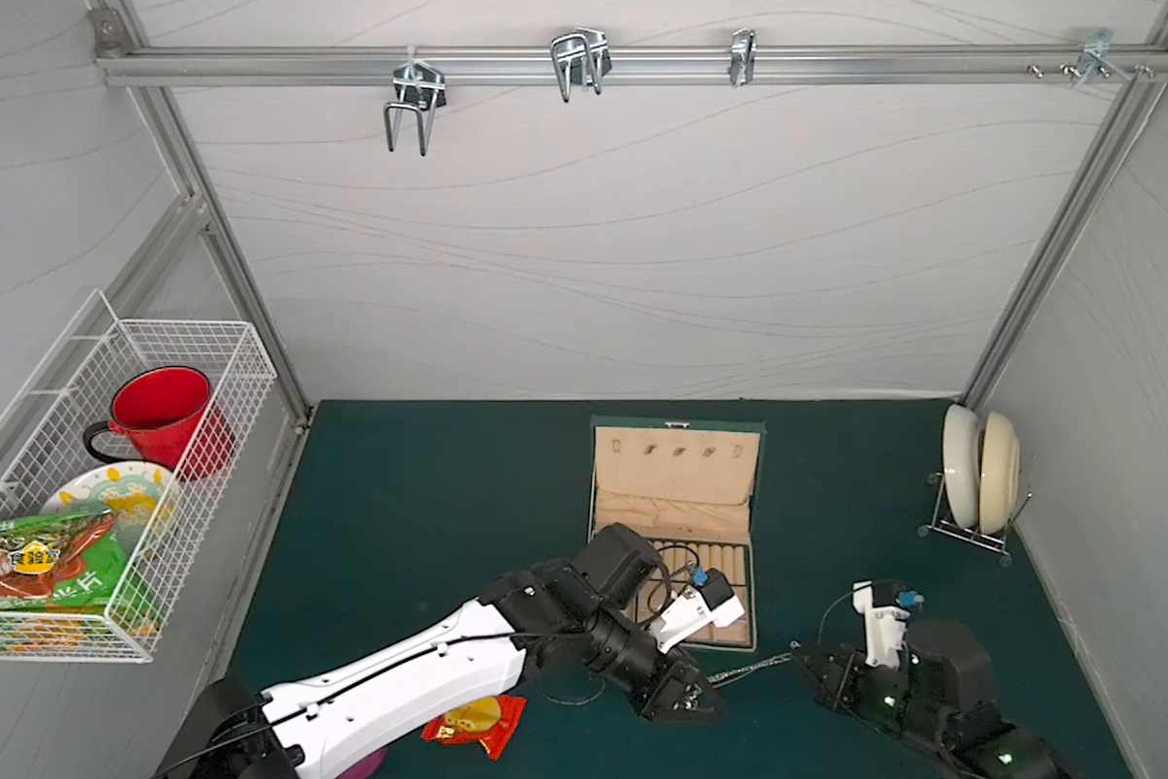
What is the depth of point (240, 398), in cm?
74.9
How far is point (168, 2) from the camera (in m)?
0.799
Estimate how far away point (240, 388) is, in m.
0.750
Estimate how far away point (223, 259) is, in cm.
100.5
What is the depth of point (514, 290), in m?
1.088
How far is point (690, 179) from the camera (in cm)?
95.1
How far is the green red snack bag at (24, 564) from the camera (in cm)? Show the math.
Physical size ≈ 7.2 cm
Endpoints: (20, 518), (27, 609)
Size in the image = √((27 - 20)² + (609 - 518)²) = 91 px
Focal length ≈ 710 px
Distance = focal length × physical size / size in the image = 710 × 7.2 / 91 = 56.2 cm
